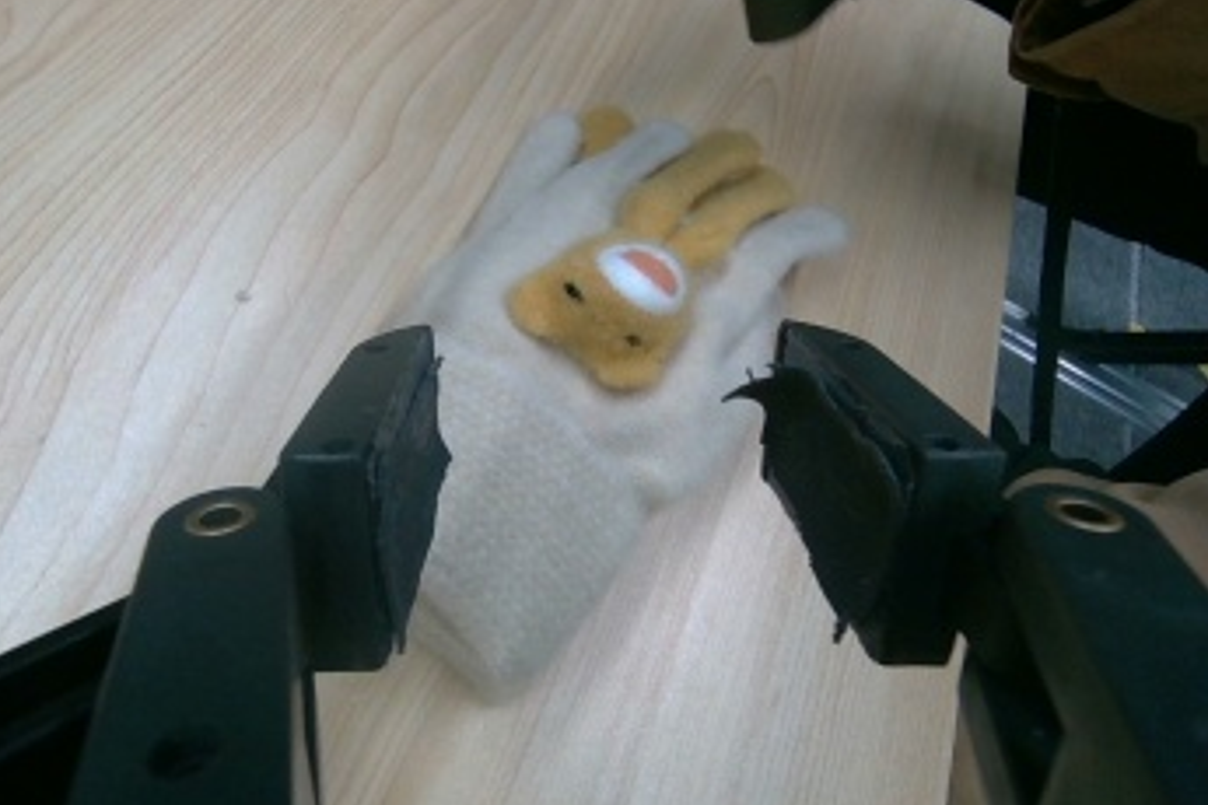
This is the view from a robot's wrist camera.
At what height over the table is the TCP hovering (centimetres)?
about 10.0 cm
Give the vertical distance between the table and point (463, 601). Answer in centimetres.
about 2.9 cm
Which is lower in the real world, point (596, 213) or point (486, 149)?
point (486, 149)
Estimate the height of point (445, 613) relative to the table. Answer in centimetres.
about 2.6 cm
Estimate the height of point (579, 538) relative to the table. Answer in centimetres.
about 3.1 cm
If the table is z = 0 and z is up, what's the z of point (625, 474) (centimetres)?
about 3.4 cm
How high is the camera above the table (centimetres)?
about 19.6 cm
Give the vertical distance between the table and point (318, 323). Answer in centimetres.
about 0.0 cm
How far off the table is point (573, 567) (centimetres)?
about 2.9 cm
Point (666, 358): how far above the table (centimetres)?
about 4.2 cm
